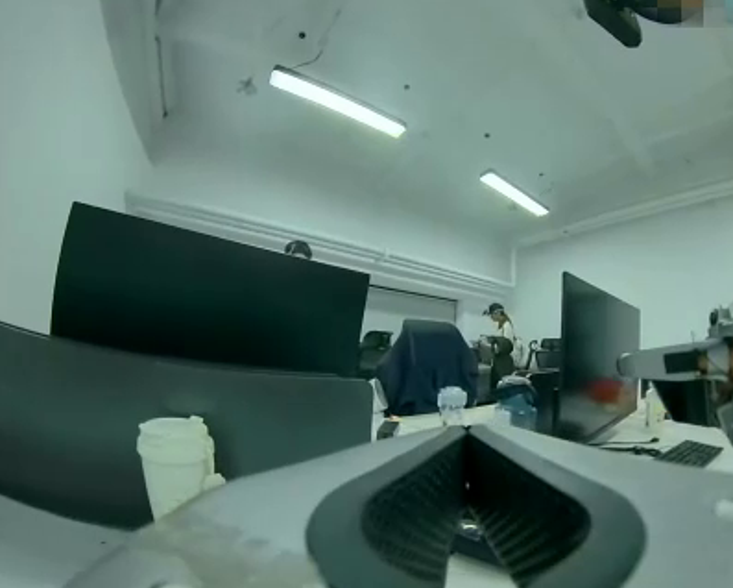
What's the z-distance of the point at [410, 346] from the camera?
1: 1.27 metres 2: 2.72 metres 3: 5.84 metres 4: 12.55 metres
1
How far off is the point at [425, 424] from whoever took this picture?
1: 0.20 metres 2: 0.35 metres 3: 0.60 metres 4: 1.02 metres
4
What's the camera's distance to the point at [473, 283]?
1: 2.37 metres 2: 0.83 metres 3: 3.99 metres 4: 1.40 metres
3
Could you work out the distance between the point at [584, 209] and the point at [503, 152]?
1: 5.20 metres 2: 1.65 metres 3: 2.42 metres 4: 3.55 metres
2
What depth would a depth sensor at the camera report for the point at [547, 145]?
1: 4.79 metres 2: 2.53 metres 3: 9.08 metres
2
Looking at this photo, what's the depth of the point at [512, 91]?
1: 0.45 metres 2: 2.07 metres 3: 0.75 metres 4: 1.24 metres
2
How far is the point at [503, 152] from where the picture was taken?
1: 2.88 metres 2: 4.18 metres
1
